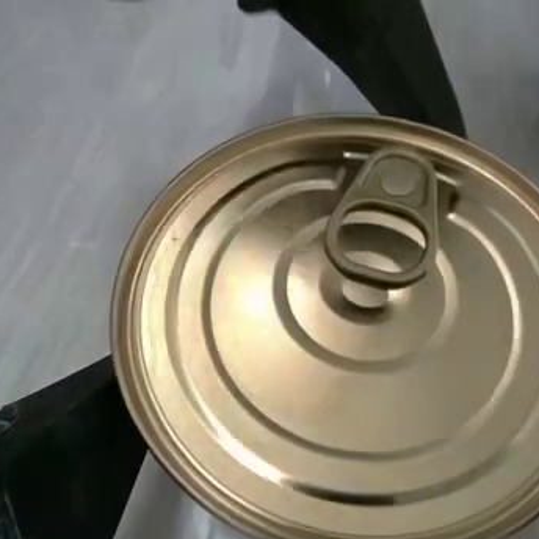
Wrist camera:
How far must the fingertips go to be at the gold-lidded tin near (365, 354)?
Around 1.0 inches
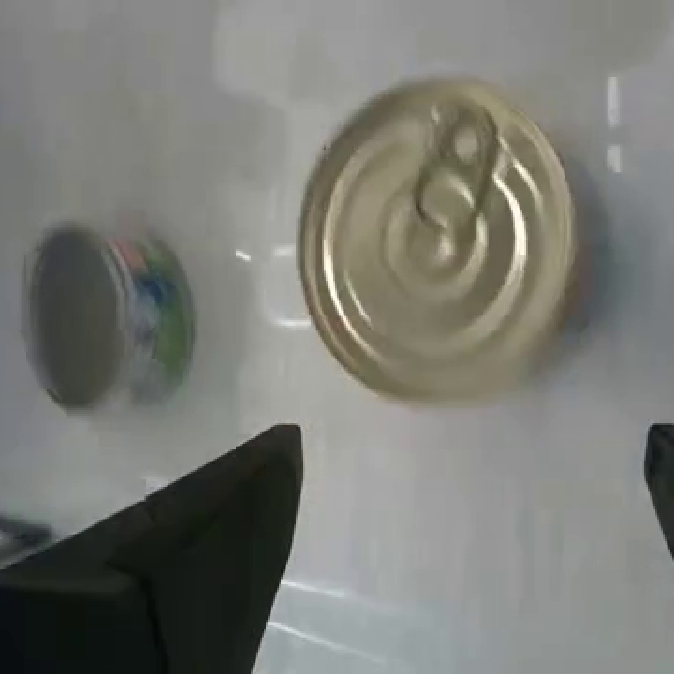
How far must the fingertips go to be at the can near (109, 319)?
Around 8.0 inches
